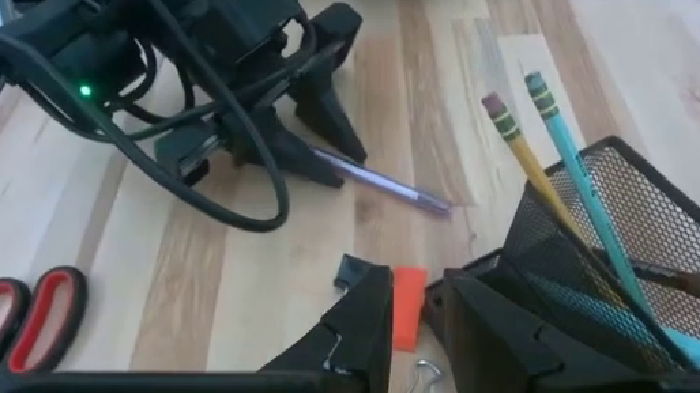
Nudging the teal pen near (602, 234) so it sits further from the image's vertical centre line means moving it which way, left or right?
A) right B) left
A)
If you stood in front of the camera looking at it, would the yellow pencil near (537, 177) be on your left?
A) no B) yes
B)
